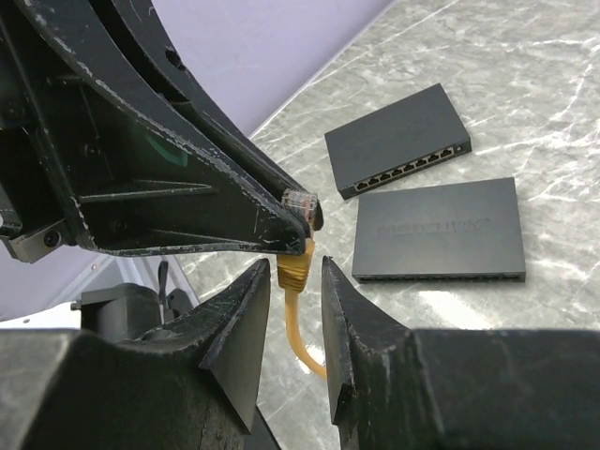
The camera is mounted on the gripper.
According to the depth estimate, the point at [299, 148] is 21.4 inches from the camera.
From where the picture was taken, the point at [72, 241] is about 5.5 inches away.
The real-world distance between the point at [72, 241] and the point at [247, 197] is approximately 2.9 inches.
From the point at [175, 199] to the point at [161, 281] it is 14.4 inches.
